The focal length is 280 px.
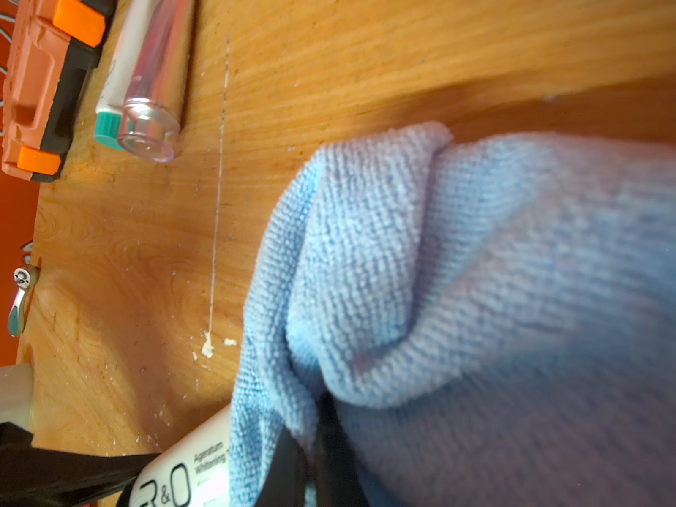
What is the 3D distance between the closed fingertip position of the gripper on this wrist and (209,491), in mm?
61

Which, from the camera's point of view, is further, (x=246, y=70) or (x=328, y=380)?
(x=246, y=70)

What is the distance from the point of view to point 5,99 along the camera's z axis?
15.04 inches

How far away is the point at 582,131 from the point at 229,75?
16.9cm

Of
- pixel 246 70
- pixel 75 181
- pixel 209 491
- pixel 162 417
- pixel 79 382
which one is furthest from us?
pixel 75 181

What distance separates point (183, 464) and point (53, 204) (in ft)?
1.60

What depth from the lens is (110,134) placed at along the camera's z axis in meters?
0.21

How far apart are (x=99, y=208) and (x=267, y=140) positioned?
253 mm

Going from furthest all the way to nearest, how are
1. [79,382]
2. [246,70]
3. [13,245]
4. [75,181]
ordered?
[13,245], [75,181], [79,382], [246,70]

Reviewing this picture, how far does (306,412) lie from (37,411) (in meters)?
0.52

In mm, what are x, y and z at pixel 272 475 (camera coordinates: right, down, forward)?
(-15, 46, 63)

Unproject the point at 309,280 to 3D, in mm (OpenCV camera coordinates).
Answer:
(-8, 7, 77)

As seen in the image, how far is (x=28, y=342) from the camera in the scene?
0.42m

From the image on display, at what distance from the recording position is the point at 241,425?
0.299ft

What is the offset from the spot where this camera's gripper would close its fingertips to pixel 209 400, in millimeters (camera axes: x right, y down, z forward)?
(-63, 28, 58)

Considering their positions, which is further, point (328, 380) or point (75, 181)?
point (75, 181)

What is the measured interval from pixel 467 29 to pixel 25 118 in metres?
0.50

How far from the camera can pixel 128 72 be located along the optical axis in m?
0.21

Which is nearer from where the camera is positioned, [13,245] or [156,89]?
[156,89]

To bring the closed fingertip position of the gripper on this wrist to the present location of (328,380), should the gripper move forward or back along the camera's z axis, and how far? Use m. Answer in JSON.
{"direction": "back", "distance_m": 0.024}

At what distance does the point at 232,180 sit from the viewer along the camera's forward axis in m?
0.16

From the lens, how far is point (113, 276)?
241 mm

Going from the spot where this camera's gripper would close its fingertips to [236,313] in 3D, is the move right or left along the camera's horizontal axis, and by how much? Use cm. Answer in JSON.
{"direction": "left", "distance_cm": 4.6}

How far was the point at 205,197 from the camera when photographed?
0.17 metres

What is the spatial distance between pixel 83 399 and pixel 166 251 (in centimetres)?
20.1

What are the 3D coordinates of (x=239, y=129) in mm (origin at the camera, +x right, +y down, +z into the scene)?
(-56, -66, 155)

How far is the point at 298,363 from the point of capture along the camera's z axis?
78 mm
